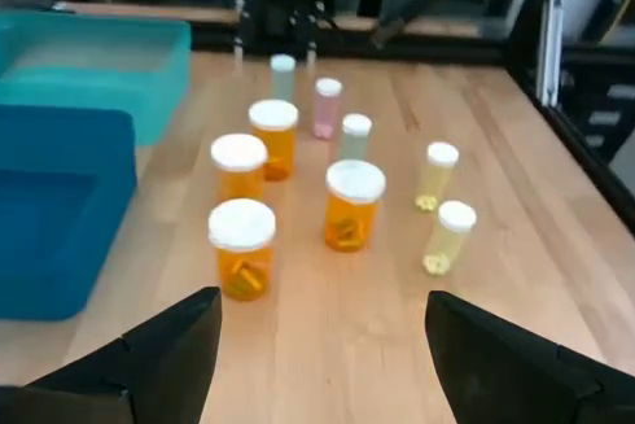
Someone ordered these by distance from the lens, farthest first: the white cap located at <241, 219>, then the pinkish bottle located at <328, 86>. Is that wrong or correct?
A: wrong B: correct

A

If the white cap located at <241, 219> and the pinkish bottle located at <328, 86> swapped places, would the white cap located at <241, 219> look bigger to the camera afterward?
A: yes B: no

B

